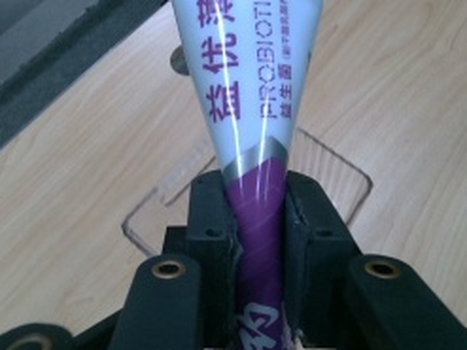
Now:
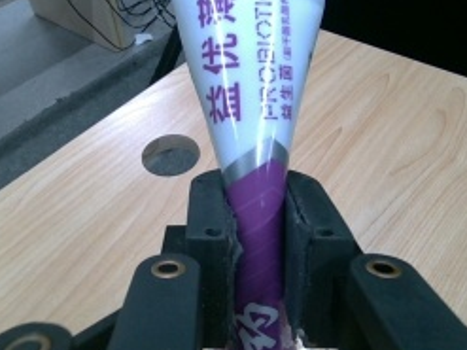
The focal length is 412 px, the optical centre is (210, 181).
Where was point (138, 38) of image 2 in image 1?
out of view
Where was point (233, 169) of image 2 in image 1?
moved
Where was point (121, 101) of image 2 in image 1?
[149, 5]
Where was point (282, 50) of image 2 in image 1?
moved
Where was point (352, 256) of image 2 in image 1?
on the gripper
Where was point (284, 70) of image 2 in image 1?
moved
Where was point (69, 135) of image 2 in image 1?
[102, 44]
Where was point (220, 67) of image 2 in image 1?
moved
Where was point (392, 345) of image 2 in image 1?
on the gripper
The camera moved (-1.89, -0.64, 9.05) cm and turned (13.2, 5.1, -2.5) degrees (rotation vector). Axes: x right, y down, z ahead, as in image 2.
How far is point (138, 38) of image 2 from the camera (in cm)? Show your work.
Match in image 1: out of view, so can't triangulate
Depth ≈ 159.5 cm
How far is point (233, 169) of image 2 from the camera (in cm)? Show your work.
Match in image 1: it moved, so can't triangulate
Depth ≈ 9.5 cm
